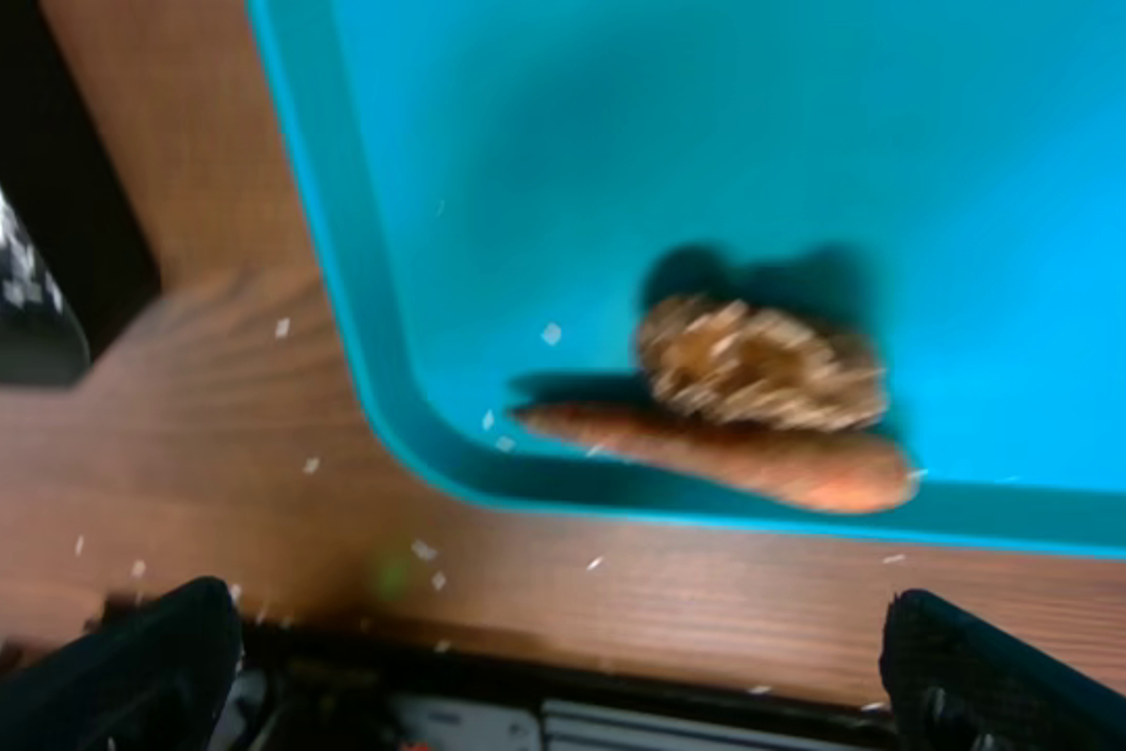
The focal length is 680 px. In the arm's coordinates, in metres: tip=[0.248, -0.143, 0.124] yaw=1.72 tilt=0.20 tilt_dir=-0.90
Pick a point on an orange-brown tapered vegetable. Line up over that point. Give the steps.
Orange-brown tapered vegetable: pixel (841, 472)
Going straight down, the gripper lands at: (634, 275)
Error right in the image ≈ 0.064 m
Error up in the image ≈ -0.044 m
Image right, in the arm's axes = (cos(yaw), sin(yaw)) = (cos(1.72), sin(1.72)) = (-0.149, 0.989)
Image up, in the arm's axes = (-sin(yaw), cos(yaw)) = (-0.989, -0.149)
Move = error right × image right + error up × image up = 0.064 × (-0.149, 0.989) + (-0.044) × (-0.989, -0.149) = (0.034, 0.070) m
Target = tip + move = (0.248, -0.143) + (0.034, 0.070) = (0.282, -0.073) m
Distance to move = √(0.034² + 0.070²) = 0.078 m
Lined up to begin with (within 0.02 m)? 0.078 ≥ 0.02, so no
